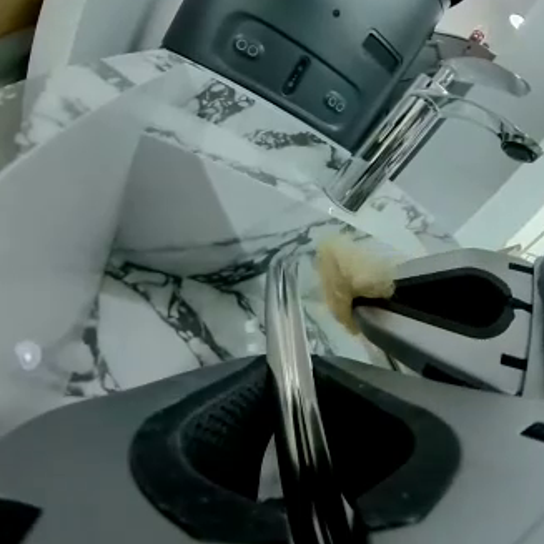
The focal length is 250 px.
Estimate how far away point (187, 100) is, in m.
0.213
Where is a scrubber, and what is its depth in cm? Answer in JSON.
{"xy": [341, 272], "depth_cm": 16.4}
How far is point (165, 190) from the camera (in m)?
0.185
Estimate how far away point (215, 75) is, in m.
0.212
